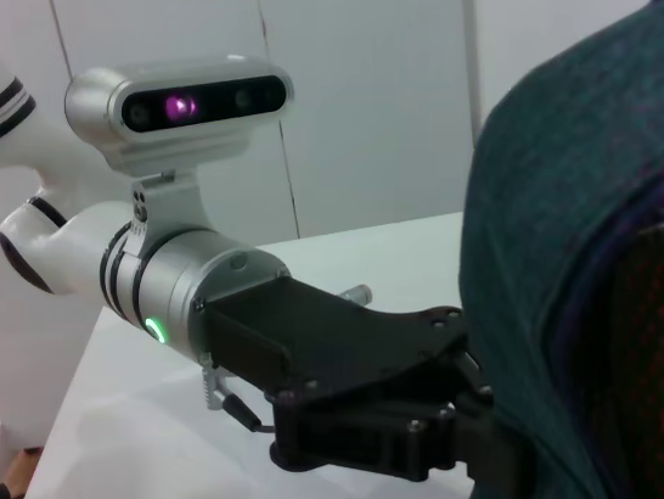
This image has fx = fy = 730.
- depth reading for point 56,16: 1.21 m.
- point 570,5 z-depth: 0.81 m.
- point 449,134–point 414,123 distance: 0.07 m.
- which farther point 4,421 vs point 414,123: Point 4,421.
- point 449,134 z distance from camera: 1.32 m.
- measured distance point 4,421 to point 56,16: 0.86 m.
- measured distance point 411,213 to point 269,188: 0.27 m.
